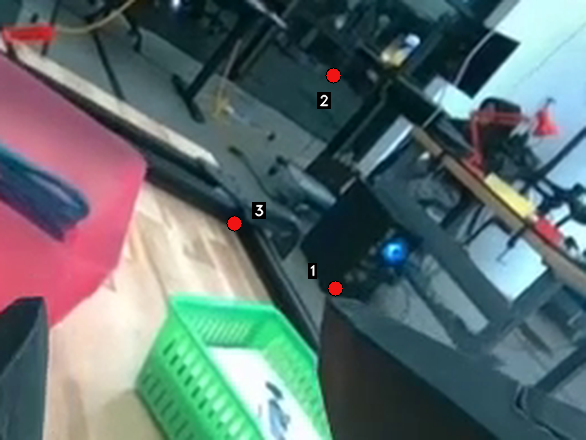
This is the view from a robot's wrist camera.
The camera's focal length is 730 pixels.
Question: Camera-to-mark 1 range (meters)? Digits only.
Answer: 3.51

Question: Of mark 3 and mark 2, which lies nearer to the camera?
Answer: mark 3

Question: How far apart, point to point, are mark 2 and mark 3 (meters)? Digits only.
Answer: 3.86

